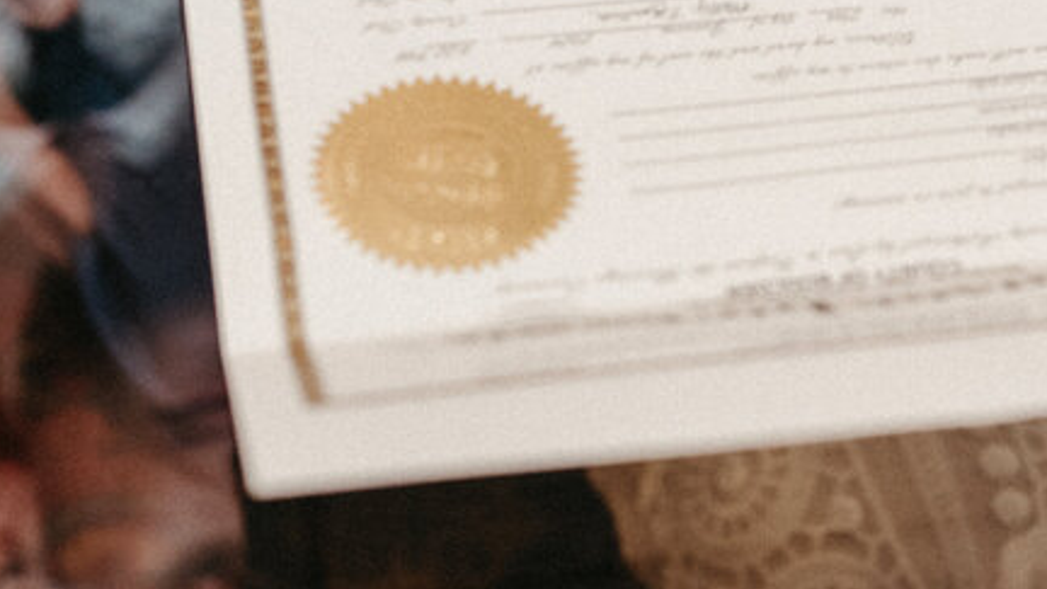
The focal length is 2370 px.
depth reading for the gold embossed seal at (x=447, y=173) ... 41.4 centimetres.
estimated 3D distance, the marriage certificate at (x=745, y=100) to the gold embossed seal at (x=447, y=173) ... 5.6 centimetres.
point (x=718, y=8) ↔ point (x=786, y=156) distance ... 4.1 centimetres.
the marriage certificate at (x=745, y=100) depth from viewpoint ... 43.3 centimetres.
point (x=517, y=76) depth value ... 43.3 centimetres.
